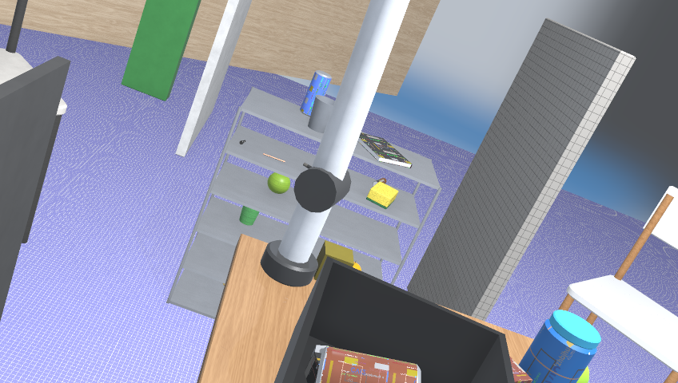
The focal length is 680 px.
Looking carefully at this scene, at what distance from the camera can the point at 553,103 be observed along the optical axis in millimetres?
2088

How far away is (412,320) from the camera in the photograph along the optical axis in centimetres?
90.8

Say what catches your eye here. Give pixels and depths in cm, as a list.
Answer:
- jar [560,349]: 95.2 cm

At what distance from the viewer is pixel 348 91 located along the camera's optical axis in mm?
951

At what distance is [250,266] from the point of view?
3.433ft

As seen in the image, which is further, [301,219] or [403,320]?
[301,219]

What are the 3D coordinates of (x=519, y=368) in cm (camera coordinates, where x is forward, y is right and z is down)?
(97.1, 25.8, 25.3)

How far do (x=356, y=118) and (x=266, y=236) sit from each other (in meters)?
1.204

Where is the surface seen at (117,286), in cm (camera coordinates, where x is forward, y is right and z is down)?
(204.2, -66.6, 28.8)

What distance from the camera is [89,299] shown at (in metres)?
1.936

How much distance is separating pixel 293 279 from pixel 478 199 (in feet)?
4.868

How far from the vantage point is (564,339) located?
952 mm

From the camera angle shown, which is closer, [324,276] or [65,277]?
[324,276]

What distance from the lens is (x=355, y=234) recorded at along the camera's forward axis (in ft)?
6.763

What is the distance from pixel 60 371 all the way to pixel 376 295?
42.58 inches

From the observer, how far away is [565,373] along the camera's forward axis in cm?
95.8

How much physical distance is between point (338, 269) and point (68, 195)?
1.785 metres

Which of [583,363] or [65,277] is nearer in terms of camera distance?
[583,363]
